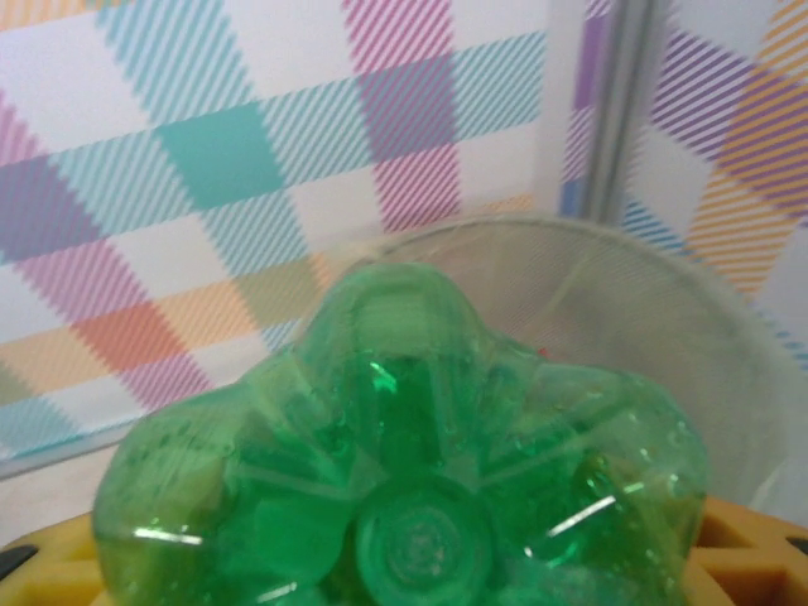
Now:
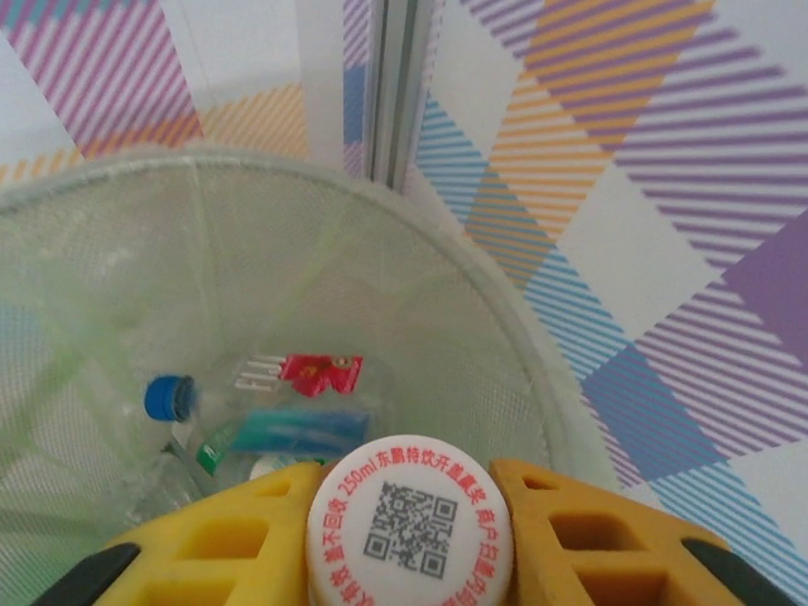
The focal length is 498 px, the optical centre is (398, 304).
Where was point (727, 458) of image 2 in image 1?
out of view
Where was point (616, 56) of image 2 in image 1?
[794, 149]
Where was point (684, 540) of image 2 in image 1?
on the gripper
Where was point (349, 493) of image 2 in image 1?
moved
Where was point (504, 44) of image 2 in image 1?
[696, 153]
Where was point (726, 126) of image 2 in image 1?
out of view
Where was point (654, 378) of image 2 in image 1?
out of view
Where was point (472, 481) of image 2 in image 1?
moved
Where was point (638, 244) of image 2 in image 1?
out of view
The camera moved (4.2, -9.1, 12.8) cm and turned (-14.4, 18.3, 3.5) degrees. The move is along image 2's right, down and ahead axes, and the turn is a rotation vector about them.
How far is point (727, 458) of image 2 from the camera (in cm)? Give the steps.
In image 1: out of view, so can't triangulate
Depth ≈ 29.9 cm
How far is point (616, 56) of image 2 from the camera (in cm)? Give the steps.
In image 1: (794, 149)
Lens distortion: small
Without the rotation = (794, 149) rotated by (14.4, -18.3, -3.5) degrees = (596, 21)
Parallax in y = 21 - 56 = -35 px
Pixels from centre = 21 - 304 = -283 px
Depth = (focal length * move down - pixels from centre * move ahead) / parallax = (498 * (-9.1) - (-283) * 12.8) / (-35) = (-4531.8 - (-3622.4)) / (-35) = -909.4 / (-35) = 26.0 cm
